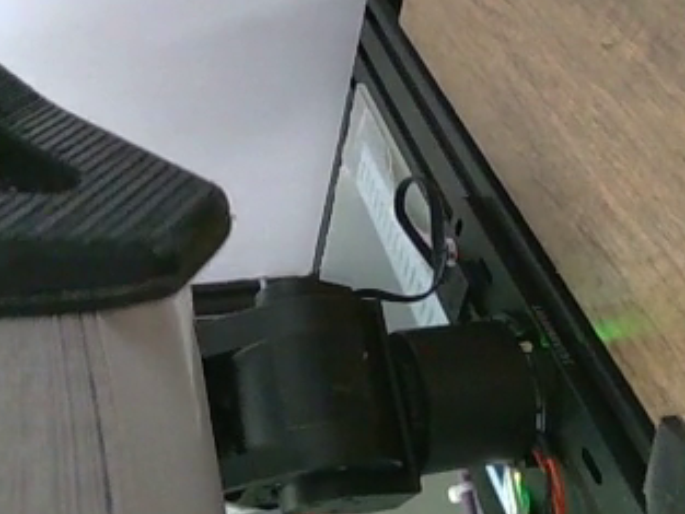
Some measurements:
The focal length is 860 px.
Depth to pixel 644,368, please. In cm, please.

32.7 centimetres

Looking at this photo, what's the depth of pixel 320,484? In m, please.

0.324 metres

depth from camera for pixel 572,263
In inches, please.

14.4 inches

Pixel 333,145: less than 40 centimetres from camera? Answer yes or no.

no

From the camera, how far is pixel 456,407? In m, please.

0.356 metres

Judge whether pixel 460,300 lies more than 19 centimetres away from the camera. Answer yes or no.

yes

